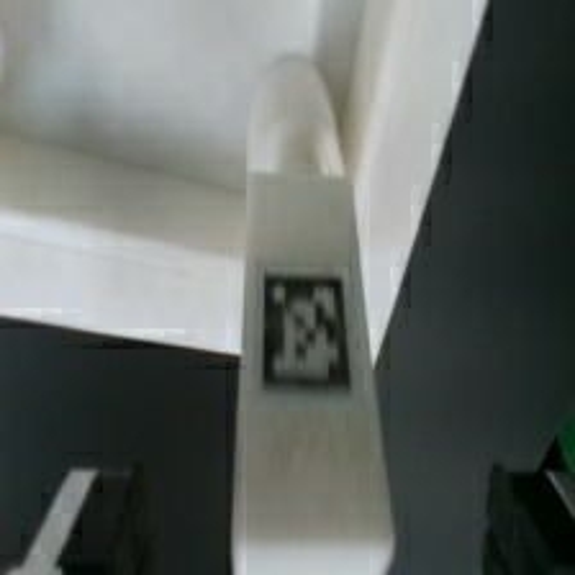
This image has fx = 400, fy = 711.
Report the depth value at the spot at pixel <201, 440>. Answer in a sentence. The depth is 8.7 inches.
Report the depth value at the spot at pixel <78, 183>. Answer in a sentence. The depth is 5.6 inches.
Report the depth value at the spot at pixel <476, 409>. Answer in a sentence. The depth is 9.2 inches.
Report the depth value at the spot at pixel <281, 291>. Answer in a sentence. The depth is 4.0 inches.
